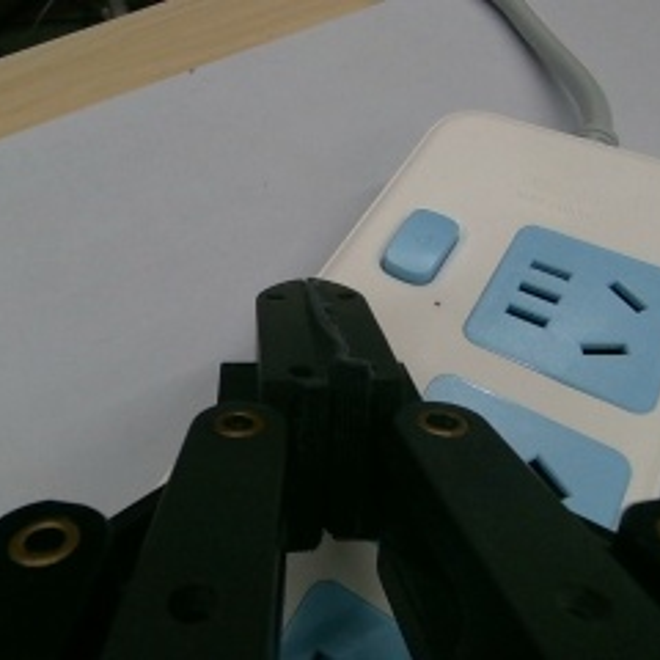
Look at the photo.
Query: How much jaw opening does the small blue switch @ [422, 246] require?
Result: roughly 1.1 centimetres
